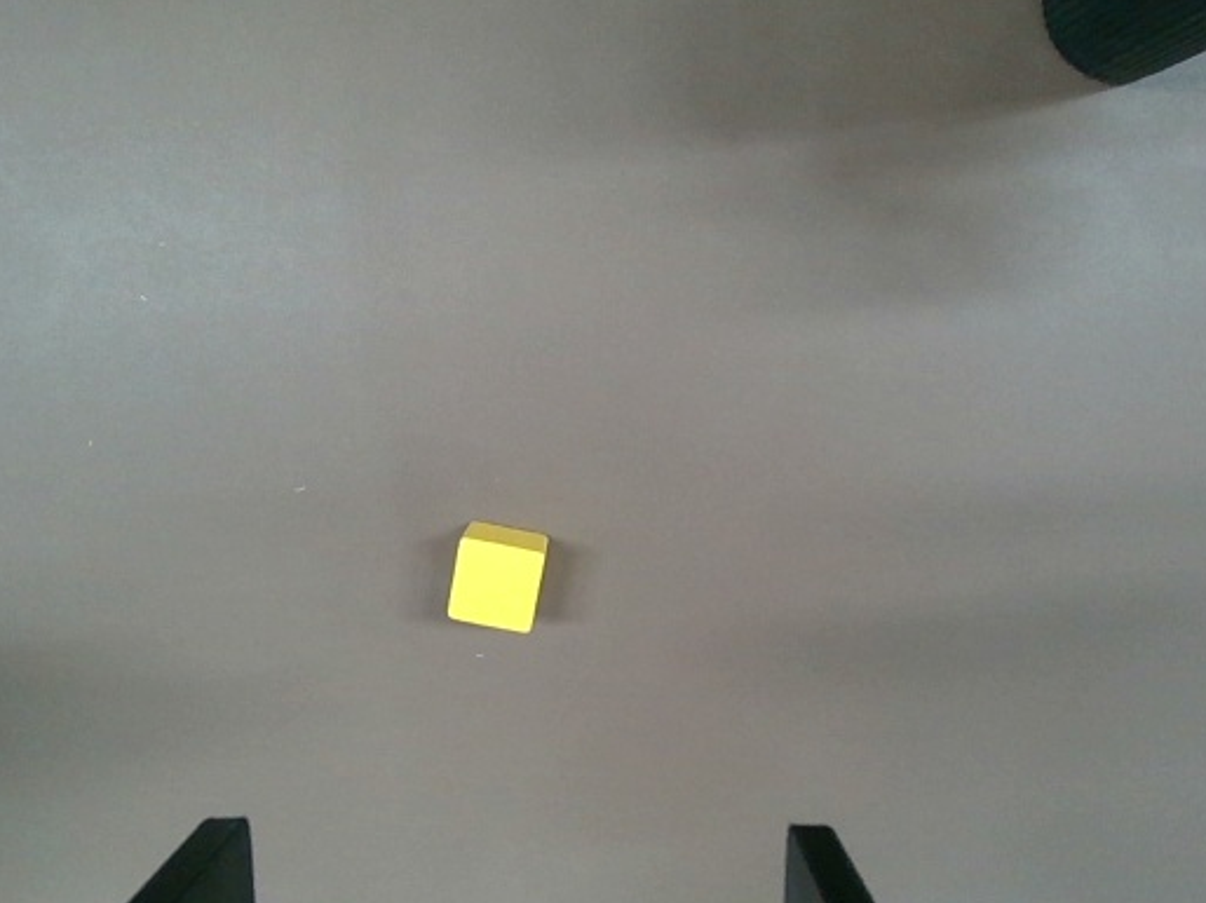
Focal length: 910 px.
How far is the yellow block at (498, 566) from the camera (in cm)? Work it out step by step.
Actual span ≈ 5.9 cm
Opposite edges: (488, 624), (506, 527)
Span in pixels = √((506 − 488)² + (624 − 527)²) = 99 px
Distance from the camera = focal length × actual span / span in pixels = 910 × 5.9 / 99 = 54.2 cm
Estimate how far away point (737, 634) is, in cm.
58.1
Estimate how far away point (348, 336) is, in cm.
54.6
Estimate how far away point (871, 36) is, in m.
0.513
